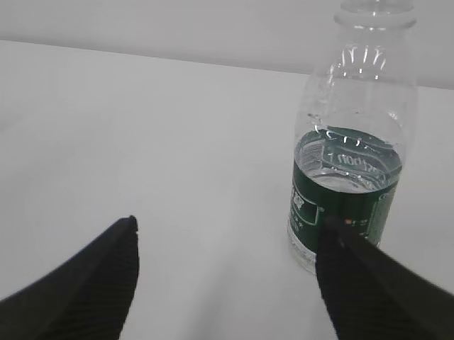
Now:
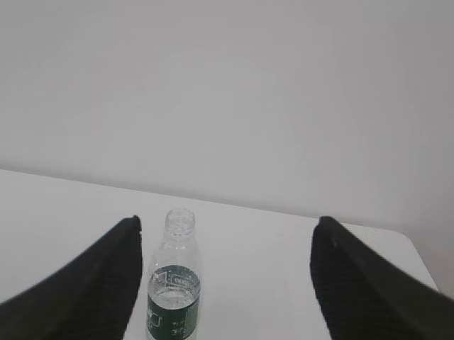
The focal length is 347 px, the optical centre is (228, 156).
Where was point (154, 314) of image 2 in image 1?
[308, 201]
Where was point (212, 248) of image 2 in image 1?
[385, 137]
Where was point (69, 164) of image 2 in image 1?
[182, 42]
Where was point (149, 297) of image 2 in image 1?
[300, 173]
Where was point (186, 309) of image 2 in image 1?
[376, 197]
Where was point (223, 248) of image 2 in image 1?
[404, 137]
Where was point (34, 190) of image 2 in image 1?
[144, 71]
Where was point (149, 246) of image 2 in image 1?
[285, 130]
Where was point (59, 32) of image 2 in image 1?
out of view
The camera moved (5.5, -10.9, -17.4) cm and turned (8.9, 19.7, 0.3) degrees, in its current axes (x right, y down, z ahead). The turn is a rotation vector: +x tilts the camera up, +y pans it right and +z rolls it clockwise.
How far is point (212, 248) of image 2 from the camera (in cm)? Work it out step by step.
Same point in image 1: (385, 137)
Lens distortion: small
Without the rotation = (385, 137) rotated by (-8.9, -19.7, -0.3) degrees = (256, 190)
Shift in y = 190 − 248 = -58 px
Pixels from centre = 190 − 156 = 34 px
Depth = (focal length × move down − pixels from centre × move ahead) / shift = (347 × (-10.9) − 34 × (-17.4)) / (-58) = (-3782.3 − (-591.6)) / (-58) = -3190.7 / (-58) = 55.0 cm
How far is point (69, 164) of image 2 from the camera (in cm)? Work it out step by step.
Same point in image 1: (182, 42)
Lens distortion: small
Without the rotation = (182, 42) rotated by (-8.9, -19.7, -0.3) degrees = (53, 91)
Shift in y = 91 − 164 = -73 px
Pixels from centre = 91 − 156 = -65 px
Depth = (focal length × move down − pixels from centre × move ahead) / shift = (347 × (-10.9) − (-65) × (-17.4)) / (-73) = (-3782.3 − 1131) / (-73) = -4913.3 / (-73) = 67.3 cm
